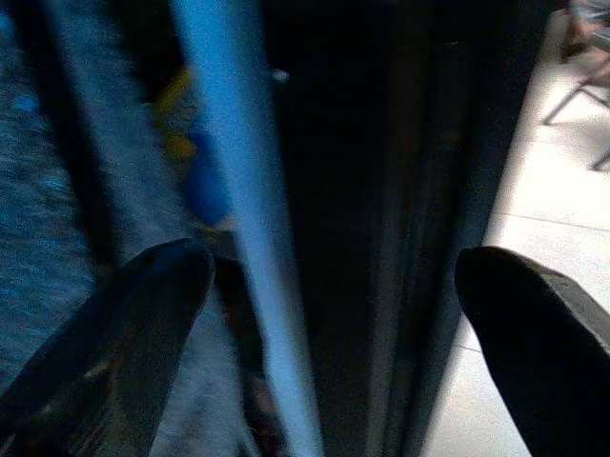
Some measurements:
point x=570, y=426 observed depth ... 6.3 cm
